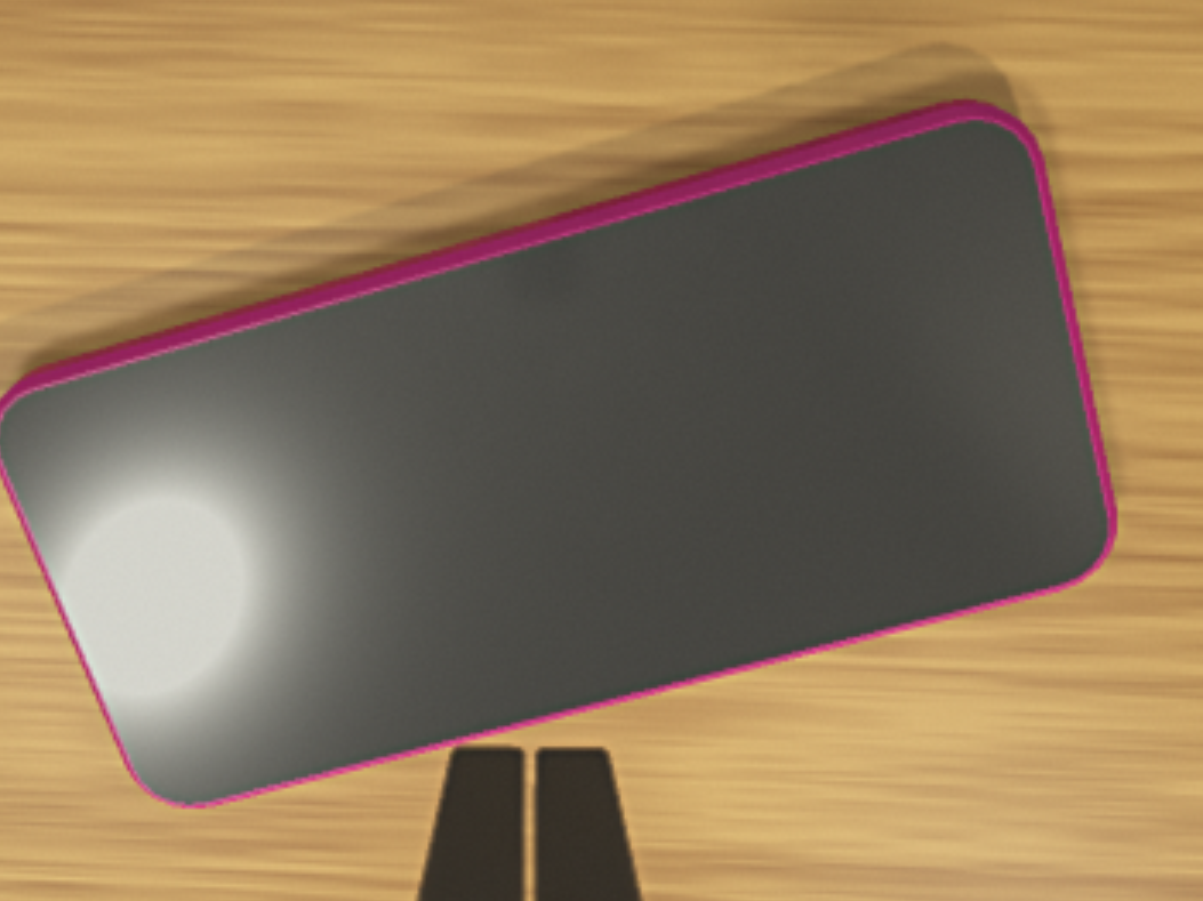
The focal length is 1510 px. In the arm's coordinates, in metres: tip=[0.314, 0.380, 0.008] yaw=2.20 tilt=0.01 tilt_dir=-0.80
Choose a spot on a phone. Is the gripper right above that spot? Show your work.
Phone: at (574, 460)
Spot straight below the gripper: (537, 427)
Gap right in the image ≈ 0.005 m
Gap up in the image ≈ -0.005 m
Image right, in the arm's axes = (cos(yaw), sin(yaw)) = (cos(2.20), sin(2.20)) = (-0.589, 0.808)
Image up, in the arm's axes = (-sin(yaw), cos(yaw)) = (-0.808, -0.589)
Move = gap right · image right + gap up · image up = 0.005 · (-0.589, 0.808) + (-0.005) · (-0.808, -0.589) = (0.001, 0.007) m
New position = tip + move = (0.314, 0.380) + (0.001, 0.007) = (0.315, 0.387) m
Distance to move = √(0.001² + 0.007²) = 0.007 m
Lined up (within 0.02 m)? 0.007 < 0.02, so yes
